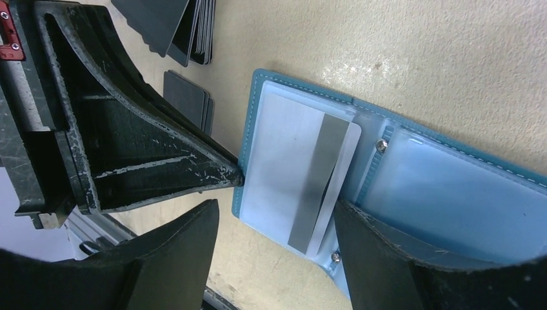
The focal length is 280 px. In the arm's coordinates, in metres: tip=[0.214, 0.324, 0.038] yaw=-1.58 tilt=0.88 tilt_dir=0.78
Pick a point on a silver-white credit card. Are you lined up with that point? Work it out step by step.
Silver-white credit card: pixel (303, 168)
Where the gripper would land if it went straight down: (292, 200)
Offset right in the image ≈ 0.008 m
Offset up in the image ≈ 0.020 m
Image right, in the arm's axes = (cos(yaw), sin(yaw)) = (cos(-1.58), sin(-1.58)) = (-0.009, -1.000)
Image up, in the arm's axes = (-sin(yaw), cos(yaw)) = (1.000, -0.009)
Move = offset right * image right + offset up * image up = 0.008 * (-0.009, -1.000) + 0.020 * (1.000, -0.009) = (0.020, -0.008) m
New position = tip + move = (0.214, 0.324) + (0.020, -0.008) = (0.234, 0.316) m
Distance to move = sqrt(0.020^2 + (-0.008)^2) = 0.022 m
Lined up (within 0.02 m)? 0.022 >= 0.02, so no
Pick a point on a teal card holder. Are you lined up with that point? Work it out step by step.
Teal card holder: pixel (451, 186)
Where the gripper would land if it went straight down: (292, 200)
Offset right in the image ≈ 0.075 m
Offset up in the image ≈ 0.023 m
Image right, in the arm's axes = (cos(yaw), sin(yaw)) = (cos(-1.58), sin(-1.58)) = (-0.009, -1.000)
Image up, in the arm's axes = (-sin(yaw), cos(yaw)) = (1.000, -0.009)
Move = offset right * image right + offset up * image up = 0.075 * (-0.009, -1.000) + 0.023 * (1.000, -0.009) = (0.022, -0.075) m
New position = tip + move = (0.214, 0.324) + (0.022, -0.075) = (0.236, 0.249) m
Distance to move = sqrt(0.022^2 + (-0.075)^2) = 0.078 m
Lined up (within 0.02 m)? 0.078 >= 0.02, so no
